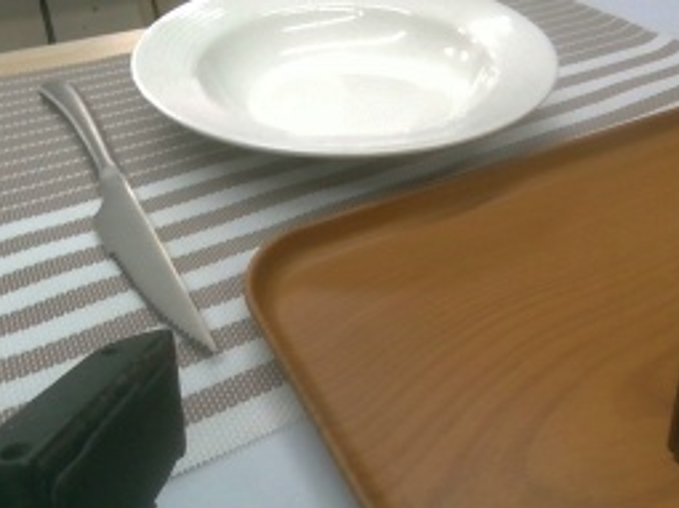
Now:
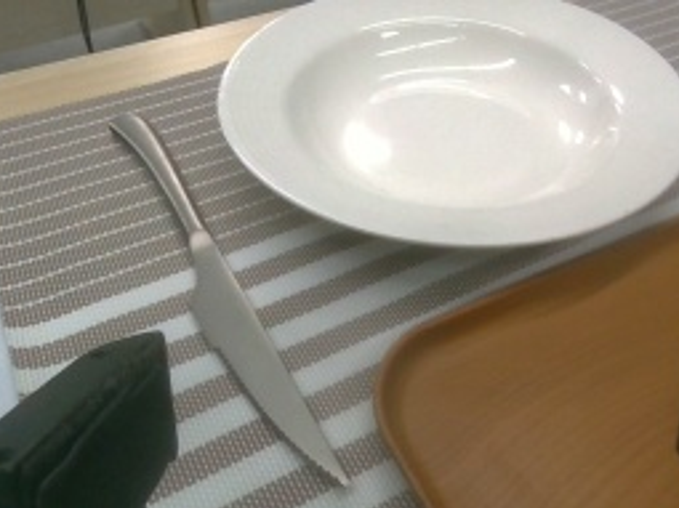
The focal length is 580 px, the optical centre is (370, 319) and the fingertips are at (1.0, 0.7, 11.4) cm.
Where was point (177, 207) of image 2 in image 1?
[91, 150]
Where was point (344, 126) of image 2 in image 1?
[252, 88]
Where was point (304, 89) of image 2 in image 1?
[215, 55]
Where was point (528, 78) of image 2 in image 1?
[416, 47]
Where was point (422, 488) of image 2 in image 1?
[285, 356]
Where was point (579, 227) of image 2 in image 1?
[457, 138]
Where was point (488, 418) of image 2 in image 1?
[354, 303]
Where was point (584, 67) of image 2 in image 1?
[463, 33]
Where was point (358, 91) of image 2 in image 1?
[264, 60]
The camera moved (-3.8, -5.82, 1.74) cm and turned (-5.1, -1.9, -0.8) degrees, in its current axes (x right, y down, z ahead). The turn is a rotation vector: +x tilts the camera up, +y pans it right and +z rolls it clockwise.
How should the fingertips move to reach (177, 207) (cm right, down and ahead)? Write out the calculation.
In image 1: (91, 150)
Lens distortion: small
Without the rotation = (91, 150) rotated by (5.1, 1.9, 0.8) degrees = (109, 92)
Shift in y = 92 − 207 = -115 px
Pixels from centre = 92 − 319 = -227 px
Depth = (focal length × move down − pixels from centre × move ahead) ÷ shift = (580 × (-5.82) − (-227) × 1.74) ÷ (-115) = (-3375.6 − (-394.98)) ÷ (-115) = -2980.62 ÷ (-115) = 25.9 cm
Right of the camera = (x − centre x) × depth ÷ focal length = (177 − 370) × 25.9 ÷ 580 = -8.6 cm
Down from the camera = (y − centre y) × depth ÷ focal length = (207 − 319) × 25.9 ÷ 580 = -5.0 cm
From the fingertips = (right, down, depth) − fingertips = (-8.6, -5.0, 25.9) − (1.0, 0.7, 11.4) = (-9.6, -5.7, 14.5) cm
Between the fingers? no
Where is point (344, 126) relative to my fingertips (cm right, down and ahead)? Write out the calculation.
In image 1: (252, 88)
Lens distortion: small
Without the rotation = (252, 88) rotated by (5.1, 1.9, 0.8) degrees = (271, 26)
Shift in y = 26 − 126 = -100 px
Pixels from centre = 26 − 319 = -293 px
Depth = (focal length × move down − pixels from centre × move ahead) ÷ shift = (580 × (-5.82) − (-293) × 1.74) ÷ (-100) = (-3375.6 − (-509.82)) ÷ (-100) = -2865.78 ÷ (-100) = 28.7 cm
Right of the camera = (x − centre x) × depth ÷ focal length = (344 − 370) × 28.7 ÷ 580 = -1.3 cm
Down from the camera = (y − centre y) × depth ÷ focal length = (126 − 319) × 28.7 ÷ 580 = -9.6 cm
From the fingertips = (right, down, depth) − fingertips = (-1.3, -9.6, 28.7) − (1.0, 0.7, 11.4) = (-2.3, -10.3, 17.3) cm
Between the fingers? no
